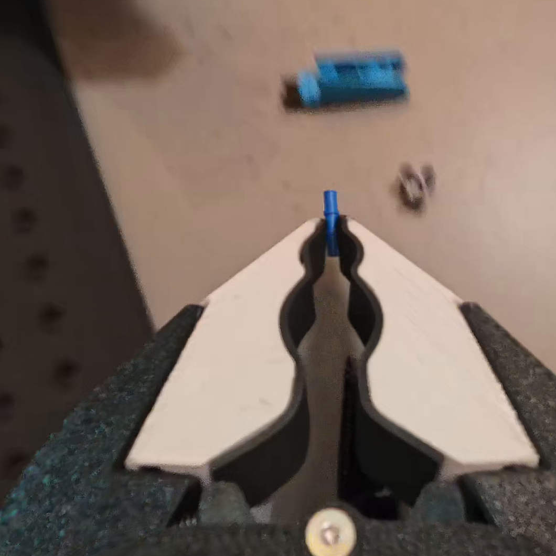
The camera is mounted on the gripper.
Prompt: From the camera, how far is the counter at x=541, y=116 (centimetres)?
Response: 15.9 cm.

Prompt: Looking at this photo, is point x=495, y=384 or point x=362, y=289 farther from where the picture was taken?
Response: Point x=362, y=289.

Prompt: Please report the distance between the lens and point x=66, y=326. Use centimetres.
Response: 16.8 cm.

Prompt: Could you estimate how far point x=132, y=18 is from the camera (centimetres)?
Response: 22.0 cm.

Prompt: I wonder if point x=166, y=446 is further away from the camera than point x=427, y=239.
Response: No.

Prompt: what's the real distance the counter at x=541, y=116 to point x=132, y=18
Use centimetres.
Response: 20.0 cm.

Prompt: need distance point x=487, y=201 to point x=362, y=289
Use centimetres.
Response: 9.3 cm.

